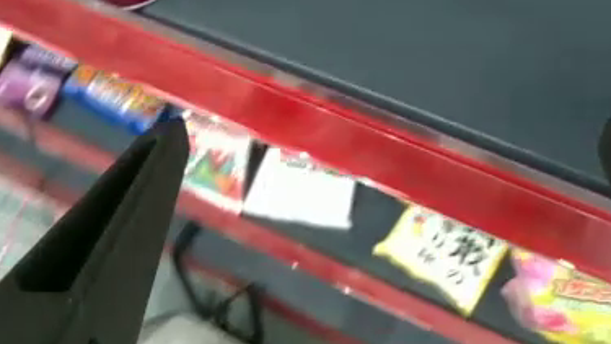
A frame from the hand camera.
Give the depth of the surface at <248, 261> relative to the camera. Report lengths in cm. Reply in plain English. Its depth is about 109.5cm.
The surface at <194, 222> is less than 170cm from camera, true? yes
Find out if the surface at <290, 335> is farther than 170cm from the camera no
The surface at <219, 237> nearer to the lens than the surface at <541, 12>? no
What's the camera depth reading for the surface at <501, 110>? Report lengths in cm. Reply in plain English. The depth is 23.7cm.
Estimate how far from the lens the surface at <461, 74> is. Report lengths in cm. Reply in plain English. The camera is 24.8cm from the surface at <461, 74>.
